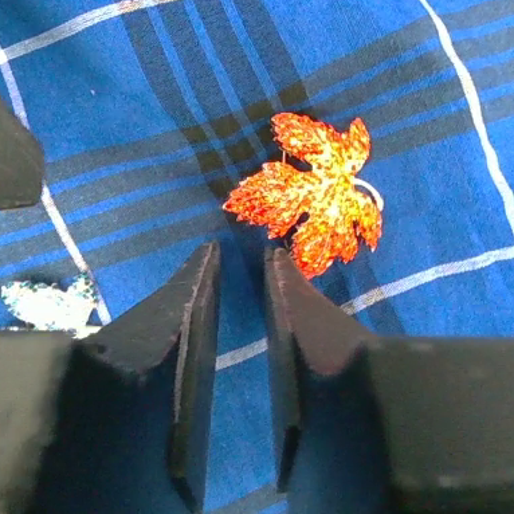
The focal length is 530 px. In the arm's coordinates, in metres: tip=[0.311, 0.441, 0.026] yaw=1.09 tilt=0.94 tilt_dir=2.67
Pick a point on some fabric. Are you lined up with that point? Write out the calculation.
Fabric: pixel (485, 16)
Going straight down, the gripper lands at: (240, 260)
Error right in the picture ≈ 0.069 m
Error up in the picture ≈ 0.069 m
Picture right, in the arm's axes = (cos(yaw), sin(yaw)) = (cos(1.09), sin(1.09)) = (0.462, 0.887)
Picture up, in the arm's axes = (-sin(yaw), cos(yaw)) = (-0.887, 0.462)
Move = error right × picture right + error up × picture up = 0.069 × (0.462, 0.887) + 0.069 × (-0.887, 0.462) = (-0.029, 0.093) m
New position = tip + move = (0.311, 0.441) + (-0.029, 0.093) = (0.282, 0.534) m
Distance to move = √((-0.029)² + 0.093²) = 0.097 m
Lined up (within 0.02 m)? 0.097 ≥ 0.02, so no
